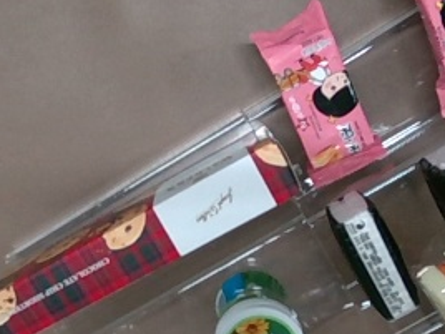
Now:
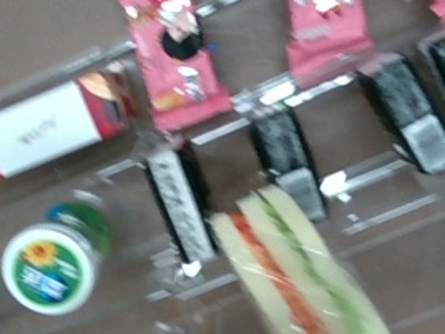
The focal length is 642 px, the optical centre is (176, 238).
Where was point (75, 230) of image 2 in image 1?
[277, 301]
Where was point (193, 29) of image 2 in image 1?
[345, 84]
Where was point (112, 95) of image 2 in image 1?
[285, 162]
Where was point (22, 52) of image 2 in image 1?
[157, 128]
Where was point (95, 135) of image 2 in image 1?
[273, 203]
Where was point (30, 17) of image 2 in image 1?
[162, 93]
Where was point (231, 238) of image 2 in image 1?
out of view
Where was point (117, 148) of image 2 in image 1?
hidden
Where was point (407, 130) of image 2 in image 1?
out of view
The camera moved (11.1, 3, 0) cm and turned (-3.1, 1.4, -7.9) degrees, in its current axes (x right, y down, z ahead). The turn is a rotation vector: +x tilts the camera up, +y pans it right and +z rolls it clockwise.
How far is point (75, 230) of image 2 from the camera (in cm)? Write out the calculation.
In image 1: (277, 301)
Lens distortion: small
Without the rotation = (277, 301) rotated by (3.1, -1.4, 7.9) degrees = (253, 278)
Shift in x = 253 − 75 = 178 px
Pixels from centre = 253 − 176 = 77 px
Depth = (focal length × move right − pixels from centre × move ahead) ÷ shift = (642 × 11.1 − 77 × 0) ÷ 178 = (7126.2 − 0) ÷ 178 = 7126.2 ÷ 178 = 40.0 cm
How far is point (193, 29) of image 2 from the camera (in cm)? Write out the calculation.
In image 1: (345, 84)
Lens distortion: small
Without the rotation = (345, 84) rotated by (3.1, -1.4, 7.9) degrees = (353, 72)
Shift in x = 353 − 193 = 160 px
Pixels from centre = 353 − 176 = 177 px
Depth = (focal length × move right − pixels from centre × move ahead) ÷ shift = (642 × 11.1 − 177 × 0) ÷ 160 = (7126.2 − 0) ÷ 160 = 7126.2 ÷ 160 = 44.5 cm
